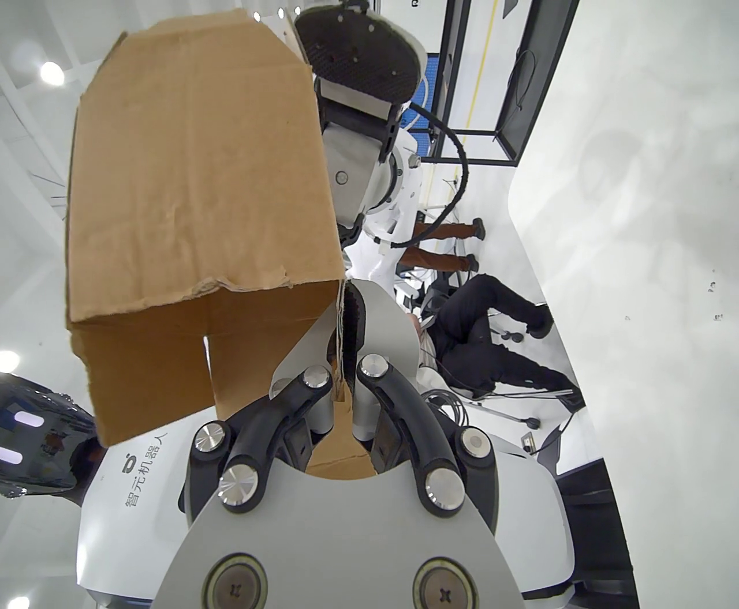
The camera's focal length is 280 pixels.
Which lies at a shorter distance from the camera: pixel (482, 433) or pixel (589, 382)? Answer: Pixel (482, 433)
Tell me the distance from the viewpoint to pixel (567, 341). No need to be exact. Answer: 290 millimetres
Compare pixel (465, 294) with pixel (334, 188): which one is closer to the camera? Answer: Pixel (334, 188)
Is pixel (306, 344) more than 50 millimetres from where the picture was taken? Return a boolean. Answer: True
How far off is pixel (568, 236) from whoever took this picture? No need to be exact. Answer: 303 millimetres
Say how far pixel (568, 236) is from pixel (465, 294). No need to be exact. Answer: 824 millimetres
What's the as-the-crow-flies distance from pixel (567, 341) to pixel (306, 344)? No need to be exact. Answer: 321 millimetres
